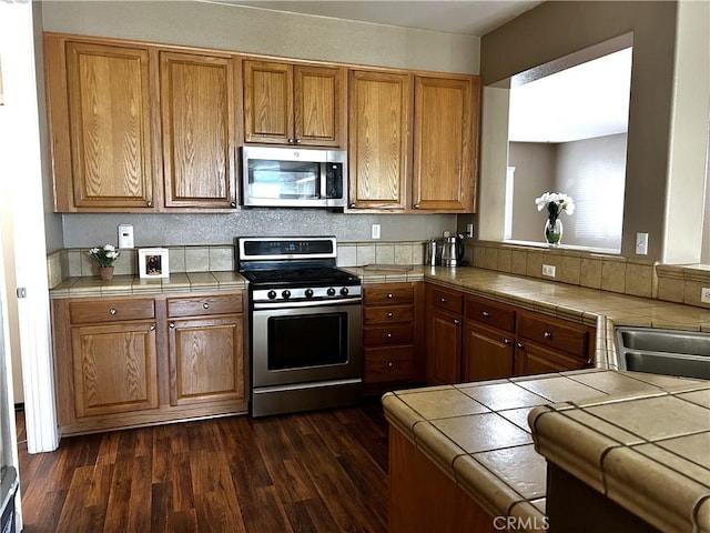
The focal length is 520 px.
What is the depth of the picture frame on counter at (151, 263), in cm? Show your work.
Edges: (137, 263), (168, 263)
Physical size ≈ 19.9 cm
Size in pixels = 168 − 137 = 31 px
Distance = focal length × physical size / size in pixels = 520 × 19.9 / 31 = 333.8 cm
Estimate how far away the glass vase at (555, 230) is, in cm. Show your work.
Edges: (557, 218), (557, 246)
Physical size ≈ 17.9 cm
Size in pixels = 246 − 218 = 28 px
Distance = focal length × physical size / size in pixels = 520 × 17.9 / 28 = 332.4 cm
